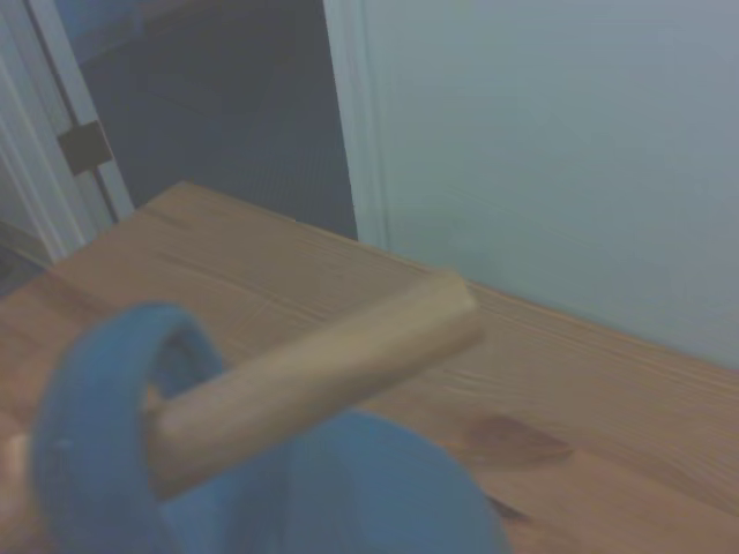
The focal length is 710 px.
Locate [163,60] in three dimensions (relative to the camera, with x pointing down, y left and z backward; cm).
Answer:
(-79.4, 73.2, -257.1)

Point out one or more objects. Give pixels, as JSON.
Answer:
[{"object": "peg", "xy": [311, 359]}]

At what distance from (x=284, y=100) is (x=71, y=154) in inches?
33.69

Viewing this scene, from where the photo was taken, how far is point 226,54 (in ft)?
8.333

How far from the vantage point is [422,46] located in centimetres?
69.3

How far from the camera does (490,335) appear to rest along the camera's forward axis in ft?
1.304

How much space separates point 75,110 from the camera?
150.1cm

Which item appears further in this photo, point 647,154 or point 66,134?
point 66,134

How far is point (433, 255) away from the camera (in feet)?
2.840

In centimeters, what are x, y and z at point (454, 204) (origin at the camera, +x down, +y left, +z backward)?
(-8.5, -9.7, -79.2)

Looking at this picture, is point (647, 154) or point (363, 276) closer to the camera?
point (363, 276)

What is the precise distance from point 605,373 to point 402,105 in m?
0.459

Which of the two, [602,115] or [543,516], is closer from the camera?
[543,516]

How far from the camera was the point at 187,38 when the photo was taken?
2684mm

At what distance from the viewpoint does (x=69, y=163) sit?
1537 mm

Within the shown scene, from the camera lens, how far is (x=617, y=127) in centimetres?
61.7

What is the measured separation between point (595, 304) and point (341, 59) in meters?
0.370

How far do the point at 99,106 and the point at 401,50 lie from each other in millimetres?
1918
